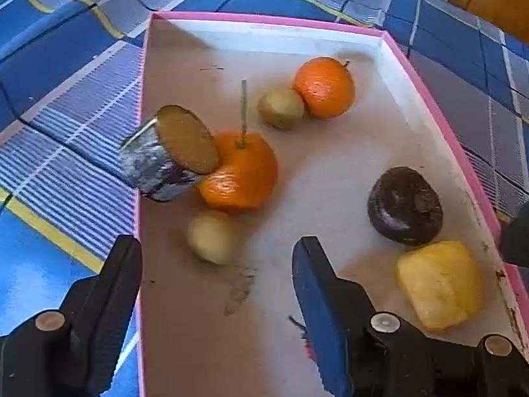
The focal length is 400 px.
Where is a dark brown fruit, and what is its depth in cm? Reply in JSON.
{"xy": [406, 213], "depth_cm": 18.3}
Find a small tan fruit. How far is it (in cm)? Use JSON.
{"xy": [281, 108], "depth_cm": 22.8}
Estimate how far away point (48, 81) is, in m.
0.247
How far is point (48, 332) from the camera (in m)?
0.069
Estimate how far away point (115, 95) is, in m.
0.252
